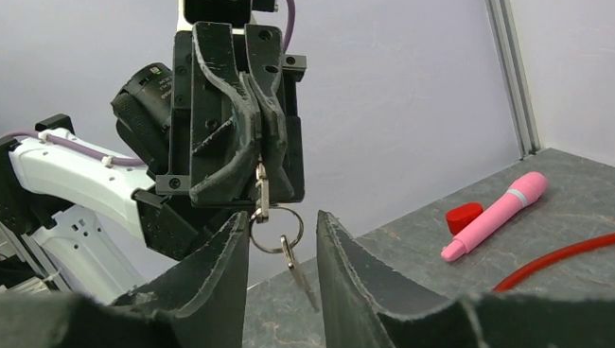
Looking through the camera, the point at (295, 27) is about 29.8 in away.
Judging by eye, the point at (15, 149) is 15.9 in from the camera.
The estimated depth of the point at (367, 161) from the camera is 34.0 in.
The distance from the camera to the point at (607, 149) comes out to 28.9 in.
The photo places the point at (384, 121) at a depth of 33.3 in.
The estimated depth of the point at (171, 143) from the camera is 8.8 in.
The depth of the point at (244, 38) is 8.9 in.
